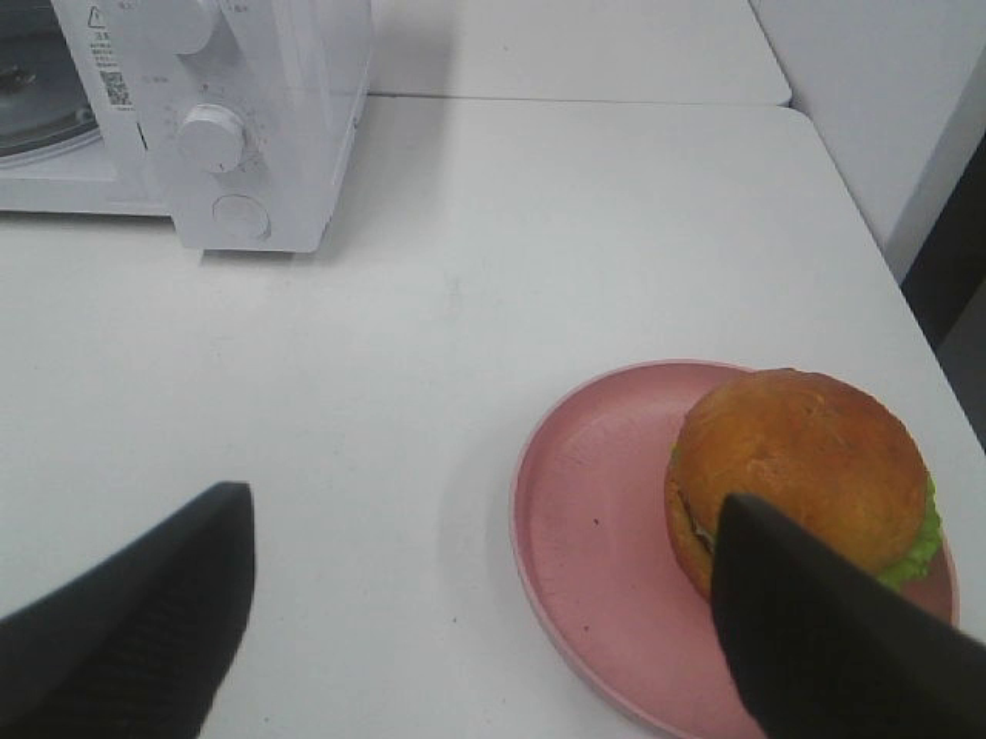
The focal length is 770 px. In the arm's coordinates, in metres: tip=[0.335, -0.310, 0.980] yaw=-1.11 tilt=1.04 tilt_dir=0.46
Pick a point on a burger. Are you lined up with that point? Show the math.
Burger: at (798, 439)
Going straight down, the gripper lands: below the image
Error right in the image ≈ 0.129 m
Error up in the image ≈ 0.111 m
Image right, in the arm's axes = (cos(yaw), sin(yaw)) = (cos(-1.11), sin(-1.11)) = (0.445, -0.896)
Image up, in the arm's axes = (-sin(yaw), cos(yaw)) = (0.896, 0.445)
Move = error right × image right + error up × image up = 0.129 × (0.445, -0.896) + 0.111 × (0.896, 0.445) = (0.157, -0.066) m
Target = tip + move = (0.335, -0.310) + (0.157, -0.066) = (0.492, -0.376) m
Length of the move = √(0.157² + (-0.066)²) = 0.170 m
Lined up (within 0.02 m)? 0.170 ≥ 0.02, so no
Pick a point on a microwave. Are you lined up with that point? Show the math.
Microwave: at (207, 114)
Going straight down, the gripper lands: below the image
Error right in the image ≈ -0.155 m
Error up in the image ≈ 0.327 m
Image right, in the arm's axes = (cos(yaw), sin(yaw)) = (cos(-1.11), sin(-1.11)) = (0.445, -0.896)
Image up, in the arm's axes = (-sin(yaw), cos(yaw)) = (0.896, 0.445)
Move = error right × image right + error up × image up = -0.155 × (0.445, -0.896) + 0.327 × (0.896, 0.445) = (0.224, 0.284) m
Target = tip + move = (0.335, -0.310) + (0.224, 0.284) = (0.559, -0.026) m
Length of the move = √(0.224² + 0.284²) = 0.362 m
Lined up (within 0.02 m)? 0.362 ≥ 0.02, so no
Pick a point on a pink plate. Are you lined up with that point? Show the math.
Pink plate: at (613, 601)
Going straight down, the gripper lands: below the image
Error right in the image ≈ 0.066 m
Error up in the image ≈ 0.080 m
Image right, in the arm's axes = (cos(yaw), sin(yaw)) = (cos(-1.11), sin(-1.11)) = (0.445, -0.896)
Image up, in the arm's axes = (-sin(yaw), cos(yaw)) = (0.896, 0.445)
Move = error right × image right + error up × image up = 0.066 × (0.445, -0.896) + 0.080 × (0.896, 0.445) = (0.101, -0.024) m
Target = tip + move = (0.335, -0.310) + (0.101, -0.024) = (0.436, -0.334) m
Length of the move = √(0.101² + (-0.024)²) = 0.104 m
Lined up (within 0.02 m)? 0.104 ≥ 0.02, so no
